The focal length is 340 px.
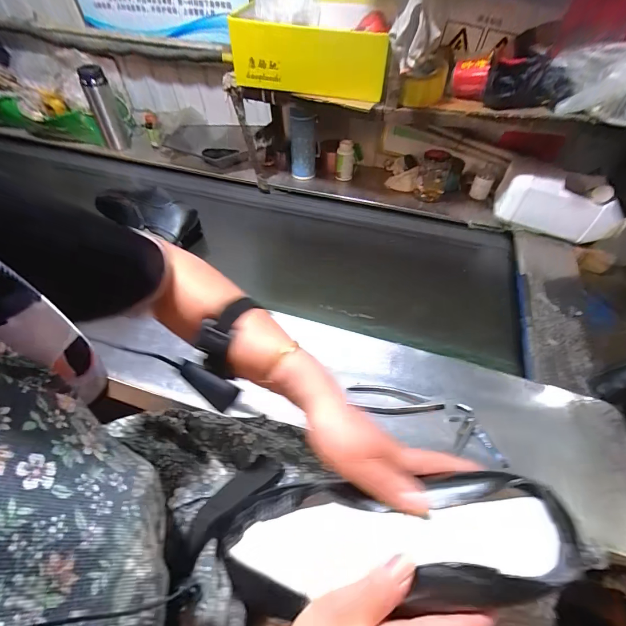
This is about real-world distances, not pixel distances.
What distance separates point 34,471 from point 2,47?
165.6cm

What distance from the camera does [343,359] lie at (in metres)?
0.619

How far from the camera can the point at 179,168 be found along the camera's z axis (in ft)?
3.664

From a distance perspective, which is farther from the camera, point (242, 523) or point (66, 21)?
point (66, 21)

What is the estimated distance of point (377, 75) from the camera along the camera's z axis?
76.9cm

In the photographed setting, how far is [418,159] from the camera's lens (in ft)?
3.506

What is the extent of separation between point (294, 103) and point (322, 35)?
16.2cm

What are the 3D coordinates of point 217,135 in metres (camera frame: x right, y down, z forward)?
(-0.323, -0.601, 1.175)

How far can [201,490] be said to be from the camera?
13.33 inches

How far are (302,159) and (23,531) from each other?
103.0cm

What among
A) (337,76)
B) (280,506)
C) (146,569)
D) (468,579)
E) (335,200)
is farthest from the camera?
(335,200)

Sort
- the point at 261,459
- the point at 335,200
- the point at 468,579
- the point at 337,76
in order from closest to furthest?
the point at 468,579 < the point at 261,459 < the point at 337,76 < the point at 335,200

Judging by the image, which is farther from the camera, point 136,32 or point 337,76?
point 136,32

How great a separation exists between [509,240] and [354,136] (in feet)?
1.826

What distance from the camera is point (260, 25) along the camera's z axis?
682mm

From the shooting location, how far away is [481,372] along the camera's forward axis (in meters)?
0.574

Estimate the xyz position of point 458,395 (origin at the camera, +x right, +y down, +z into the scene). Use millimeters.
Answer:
(237, 134, 550)

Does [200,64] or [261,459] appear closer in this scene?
[261,459]

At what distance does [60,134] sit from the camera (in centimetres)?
115.5

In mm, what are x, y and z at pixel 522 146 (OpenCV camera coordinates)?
(554, -440, 896)

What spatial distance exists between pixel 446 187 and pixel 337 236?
366 millimetres

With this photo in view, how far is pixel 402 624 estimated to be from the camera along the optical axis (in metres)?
0.220

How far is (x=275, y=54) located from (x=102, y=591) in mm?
879
